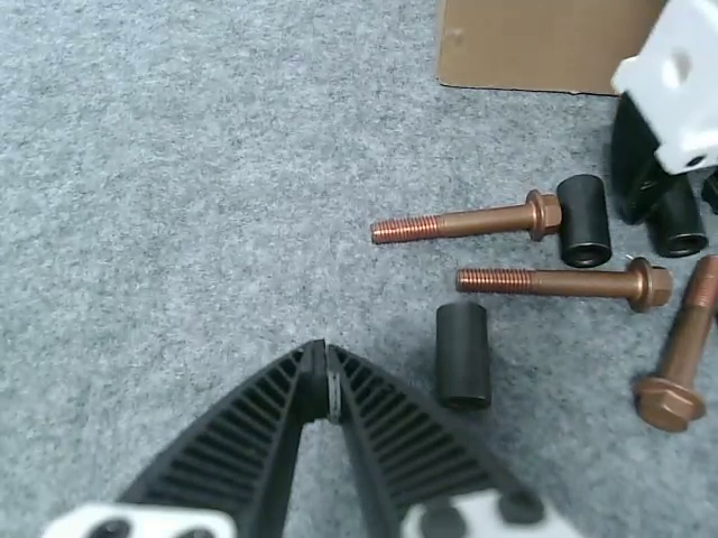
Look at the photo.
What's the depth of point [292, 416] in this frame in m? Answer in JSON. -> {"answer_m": 0.105}
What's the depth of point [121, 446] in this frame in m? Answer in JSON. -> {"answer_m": 0.135}
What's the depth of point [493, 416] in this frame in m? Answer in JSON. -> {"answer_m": 0.149}
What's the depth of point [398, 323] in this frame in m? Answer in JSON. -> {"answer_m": 0.154}
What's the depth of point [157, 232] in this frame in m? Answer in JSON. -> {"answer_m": 0.163}
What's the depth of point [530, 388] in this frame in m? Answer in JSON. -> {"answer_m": 0.153}
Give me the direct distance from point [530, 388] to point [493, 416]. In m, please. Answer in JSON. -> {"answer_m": 0.015}
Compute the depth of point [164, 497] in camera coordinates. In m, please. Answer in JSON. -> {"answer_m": 0.080}
